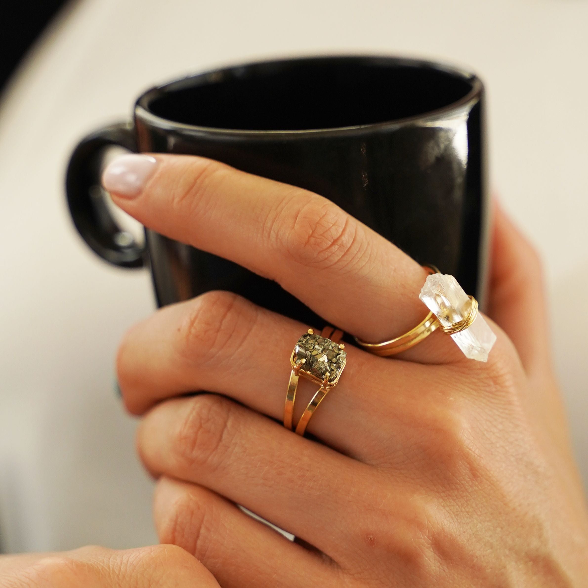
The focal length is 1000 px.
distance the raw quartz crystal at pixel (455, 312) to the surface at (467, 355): 1.1 cm
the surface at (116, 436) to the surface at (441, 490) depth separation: 9.1 cm
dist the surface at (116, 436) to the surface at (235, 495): 9.5 cm
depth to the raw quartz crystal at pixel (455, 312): 22.3 cm
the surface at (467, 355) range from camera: 22.7 cm
